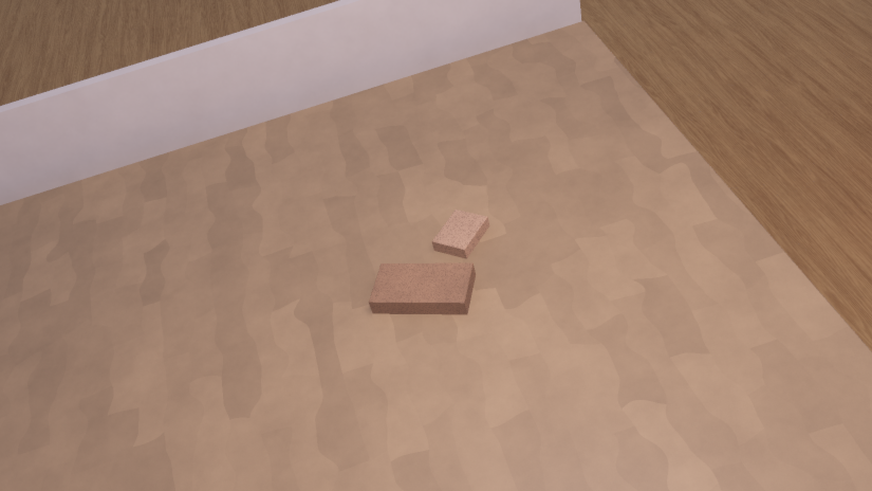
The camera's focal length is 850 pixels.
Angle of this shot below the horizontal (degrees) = 42
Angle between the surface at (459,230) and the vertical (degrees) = 90
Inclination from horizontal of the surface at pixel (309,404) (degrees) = 0
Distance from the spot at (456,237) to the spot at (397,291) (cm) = 10.4
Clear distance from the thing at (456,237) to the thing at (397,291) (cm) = 2.6
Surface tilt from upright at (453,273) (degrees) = 90
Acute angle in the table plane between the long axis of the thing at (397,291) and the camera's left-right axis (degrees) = 11
